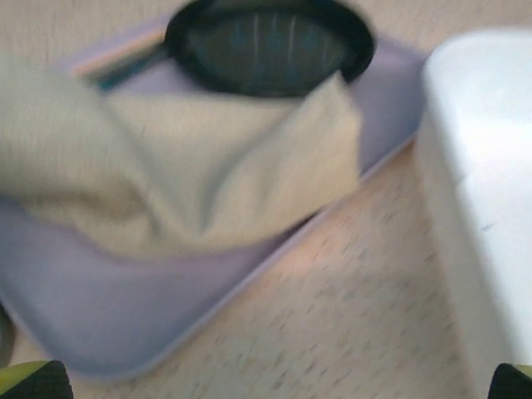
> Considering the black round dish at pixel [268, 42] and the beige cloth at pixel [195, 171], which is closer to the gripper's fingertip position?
the beige cloth
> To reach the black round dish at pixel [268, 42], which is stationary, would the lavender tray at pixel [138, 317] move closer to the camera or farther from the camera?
farther
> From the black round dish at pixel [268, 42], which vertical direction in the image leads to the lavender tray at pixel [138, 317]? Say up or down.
down
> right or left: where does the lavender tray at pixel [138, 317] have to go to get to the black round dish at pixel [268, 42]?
right
